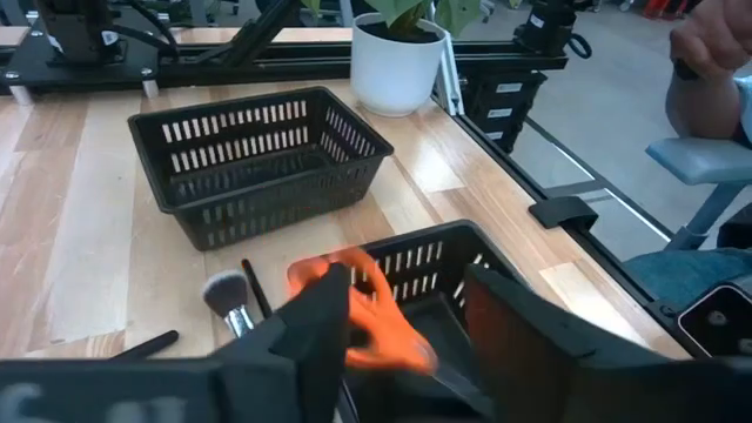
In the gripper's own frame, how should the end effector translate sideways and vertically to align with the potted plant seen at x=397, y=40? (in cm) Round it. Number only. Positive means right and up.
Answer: 1, 9
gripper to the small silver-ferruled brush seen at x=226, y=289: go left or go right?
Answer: left
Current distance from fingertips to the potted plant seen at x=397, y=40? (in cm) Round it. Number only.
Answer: 33
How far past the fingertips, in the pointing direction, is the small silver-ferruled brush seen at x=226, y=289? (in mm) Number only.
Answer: 96
